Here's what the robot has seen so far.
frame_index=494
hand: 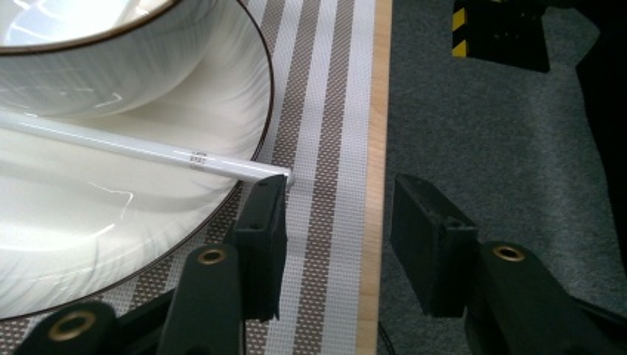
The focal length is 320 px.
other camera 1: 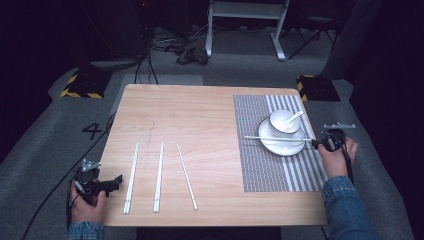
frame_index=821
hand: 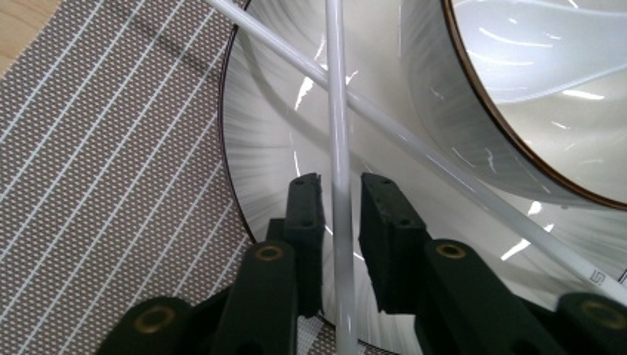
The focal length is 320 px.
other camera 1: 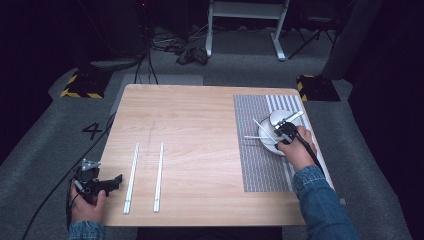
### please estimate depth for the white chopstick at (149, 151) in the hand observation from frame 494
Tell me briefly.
It's about 0.116 meters away.

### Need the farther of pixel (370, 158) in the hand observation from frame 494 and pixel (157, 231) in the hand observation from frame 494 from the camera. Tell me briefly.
Pixel (370, 158) in the hand observation from frame 494 is the more distant one.

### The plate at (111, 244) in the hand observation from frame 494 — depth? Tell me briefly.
0.129 meters from the camera.

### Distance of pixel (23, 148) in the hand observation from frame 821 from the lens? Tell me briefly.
0.128 meters from the camera.

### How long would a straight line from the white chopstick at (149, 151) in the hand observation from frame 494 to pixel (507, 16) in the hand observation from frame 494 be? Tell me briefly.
Around 1.439 meters, point to point.

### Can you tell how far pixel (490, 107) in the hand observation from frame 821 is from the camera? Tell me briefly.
Estimated at 0.075 meters.

